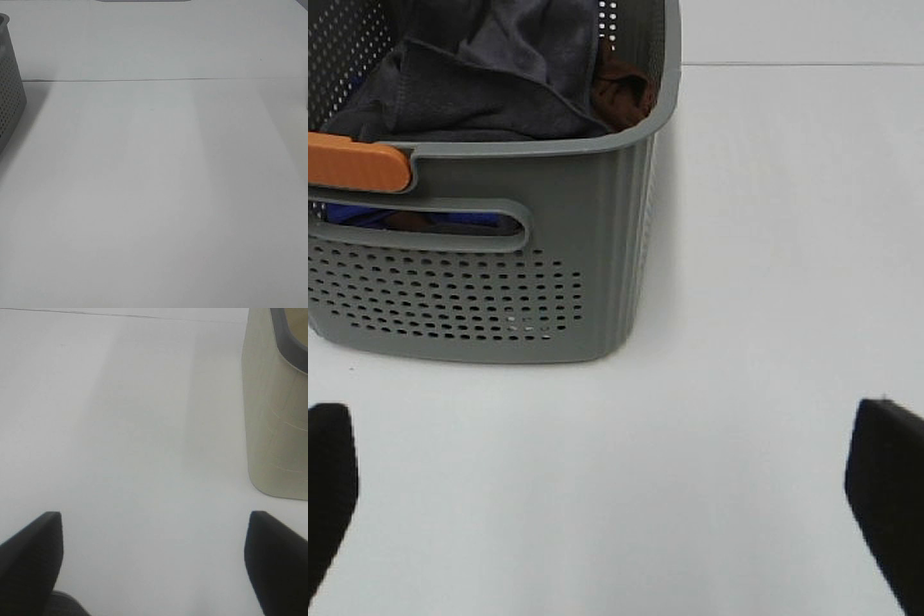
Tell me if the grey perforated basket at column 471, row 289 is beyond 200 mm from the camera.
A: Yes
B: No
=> A
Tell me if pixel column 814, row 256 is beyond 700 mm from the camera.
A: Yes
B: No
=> B
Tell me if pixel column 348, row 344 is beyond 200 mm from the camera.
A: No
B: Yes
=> B
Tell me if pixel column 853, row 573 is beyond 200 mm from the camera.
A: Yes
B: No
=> A
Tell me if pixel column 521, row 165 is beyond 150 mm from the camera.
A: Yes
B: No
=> A
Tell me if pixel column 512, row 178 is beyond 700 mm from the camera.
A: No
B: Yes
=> A
